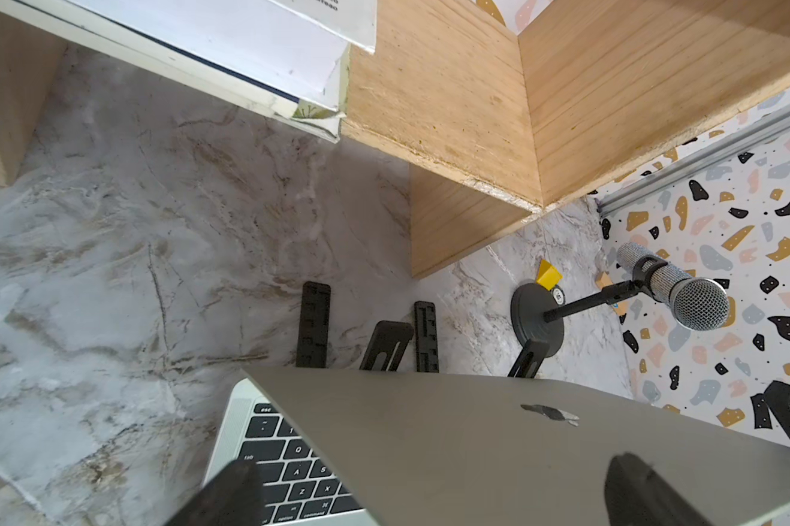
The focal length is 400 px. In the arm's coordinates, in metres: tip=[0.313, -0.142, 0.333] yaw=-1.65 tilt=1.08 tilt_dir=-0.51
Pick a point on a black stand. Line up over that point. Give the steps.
Black stand: at (313, 322)
Where the gripper would land: (193, 468)
Gap right in the image ≈ 0.078 m
Gap up in the image ≈ 0.124 m
Image right, in the arm's axes = (cos(yaw), sin(yaw)) = (cos(-1.65), sin(-1.65)) = (-0.079, -0.997)
Image up, in the arm's axes = (-sin(yaw), cos(yaw)) = (0.997, -0.079)
Move = gap right × image right + gap up × image up = 0.078 × (-0.079, -0.997) + 0.124 × (0.997, -0.079) = (0.117, -0.088) m
New position = tip + move = (0.313, -0.142) + (0.117, -0.088) = (0.430, -0.230) m
Distance to move = √(0.117² + (-0.088)²) = 0.146 m
Lined up before moving (within 0.02 m)? 0.146 ≥ 0.02, so no
